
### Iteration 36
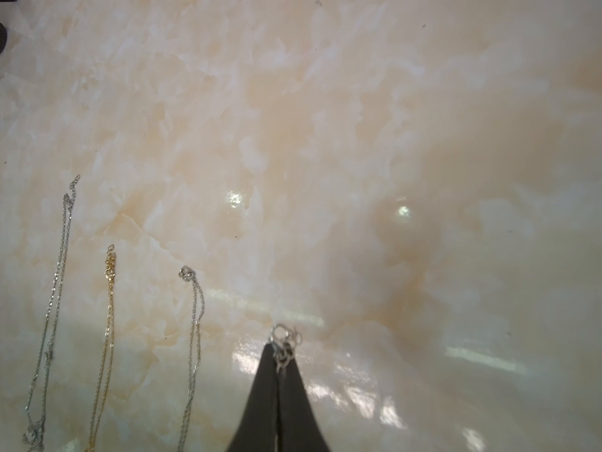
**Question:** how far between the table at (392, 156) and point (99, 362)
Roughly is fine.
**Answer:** The distance is about 255 millimeters.

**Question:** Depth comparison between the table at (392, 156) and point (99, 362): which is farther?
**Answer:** Point (99, 362) is deeper.

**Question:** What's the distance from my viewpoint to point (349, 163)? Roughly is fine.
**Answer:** Roughly 137 millimeters.


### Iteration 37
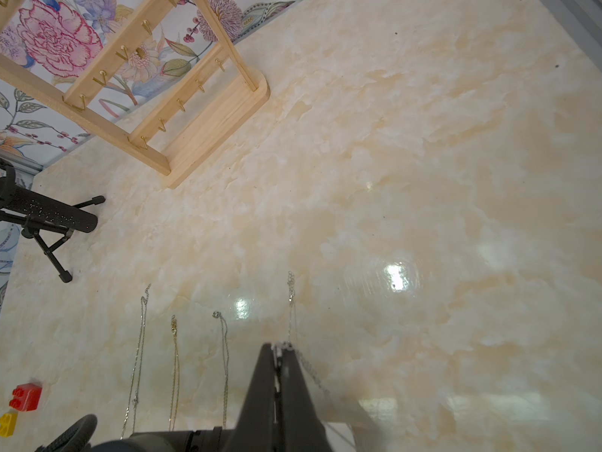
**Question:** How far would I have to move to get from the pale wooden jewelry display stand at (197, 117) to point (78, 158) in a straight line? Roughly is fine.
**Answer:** Close to 419 millimeters.

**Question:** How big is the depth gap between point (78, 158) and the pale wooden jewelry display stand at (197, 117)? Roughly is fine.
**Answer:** 154 millimeters.

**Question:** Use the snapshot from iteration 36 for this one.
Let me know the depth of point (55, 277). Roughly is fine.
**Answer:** Approximately 212 millimeters.

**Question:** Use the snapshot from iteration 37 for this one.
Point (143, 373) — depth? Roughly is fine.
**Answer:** Somewhere near 360 millimeters.

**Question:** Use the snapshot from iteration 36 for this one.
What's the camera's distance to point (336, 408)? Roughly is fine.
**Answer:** The depth is 136 millimeters.

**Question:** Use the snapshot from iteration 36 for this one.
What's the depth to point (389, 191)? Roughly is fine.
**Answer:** It's about 131 millimeters away.

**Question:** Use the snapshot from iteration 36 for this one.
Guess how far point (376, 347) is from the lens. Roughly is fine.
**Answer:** Close to 131 millimeters.

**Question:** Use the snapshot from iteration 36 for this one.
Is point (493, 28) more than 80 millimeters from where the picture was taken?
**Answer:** yes

